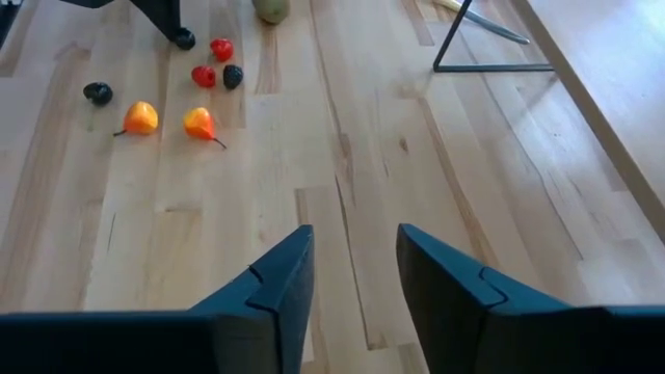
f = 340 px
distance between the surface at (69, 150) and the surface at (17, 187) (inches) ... 2
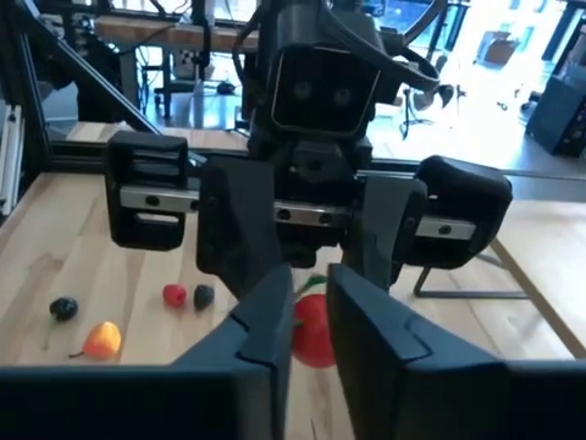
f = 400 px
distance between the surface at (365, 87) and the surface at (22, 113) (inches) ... 22
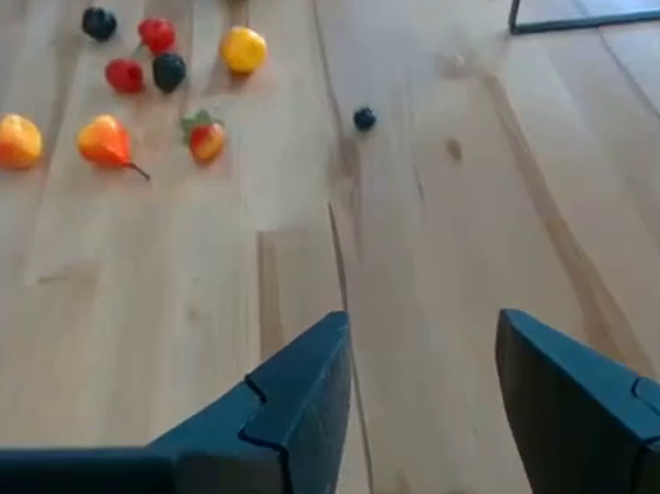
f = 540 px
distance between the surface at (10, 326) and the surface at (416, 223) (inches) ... 9
